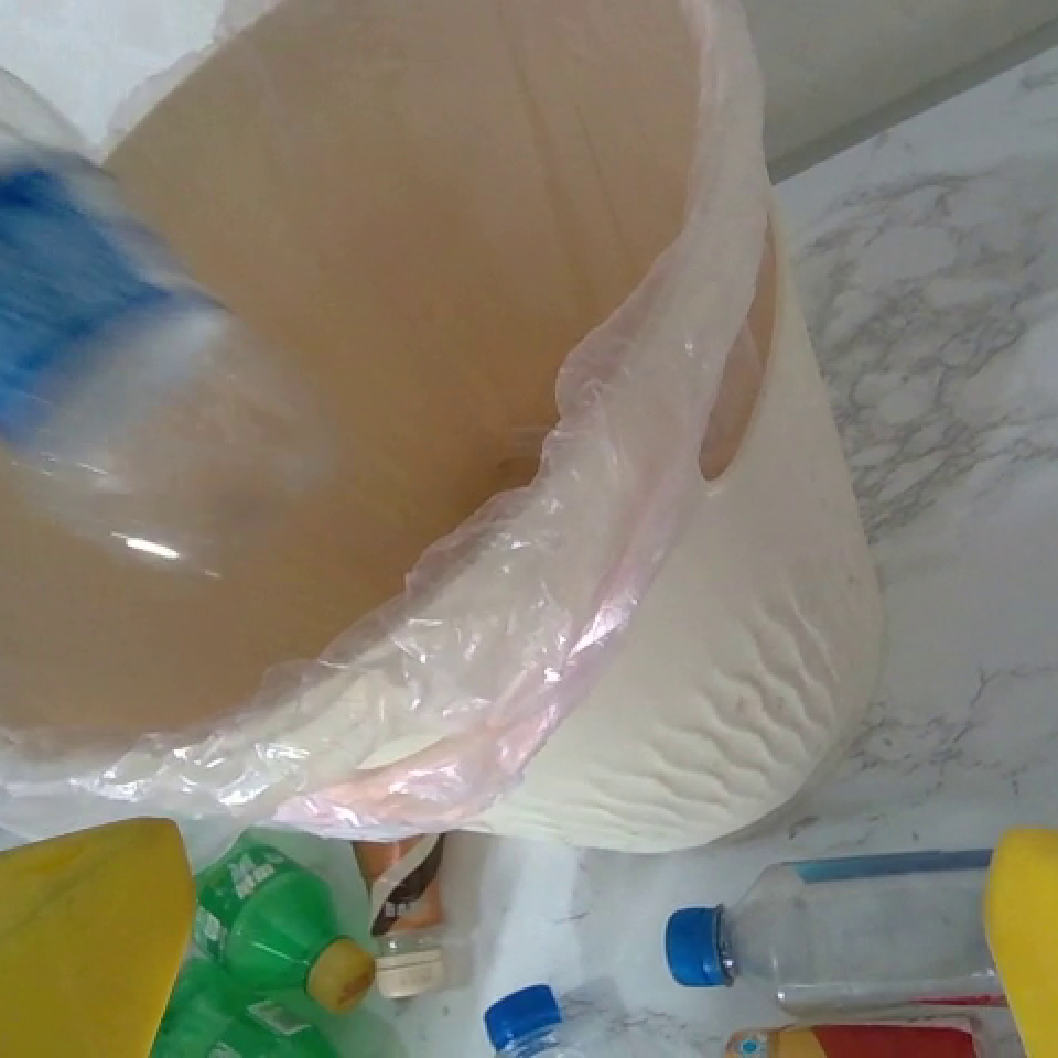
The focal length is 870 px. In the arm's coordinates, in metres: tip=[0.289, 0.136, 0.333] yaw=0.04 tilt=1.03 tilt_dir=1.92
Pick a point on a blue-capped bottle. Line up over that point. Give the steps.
Blue-capped bottle: pixel (851, 929)
Spot straight below the gripper: (947, 988)
Gap right in the picture ~ -0.035 m
Gap up in the picture ~ 0.023 m
Picture right, in the arm's axes = (cos(yaw), sin(yaw)) = (cos(0.04), sin(0.04)) = (0.999, 0.040)
Picture up, in the arm's axes = (-sin(yaw), cos(yaw)) = (-0.040, 0.999)
Move = gap right * picture right + gap up * picture up = -0.035 * (0.999, 0.040) + 0.023 * (-0.040, 0.999) = (-0.036, 0.022) m
Goal = tip + move = (0.289, 0.136) + (-0.036, 0.022) = (0.253, 0.158) m
Length of the move = sqrt((-0.036)**2 + 0.022**2) = 0.042 m
Lined up already (within 0.02 m)? 0.042 >= 0.02, so no
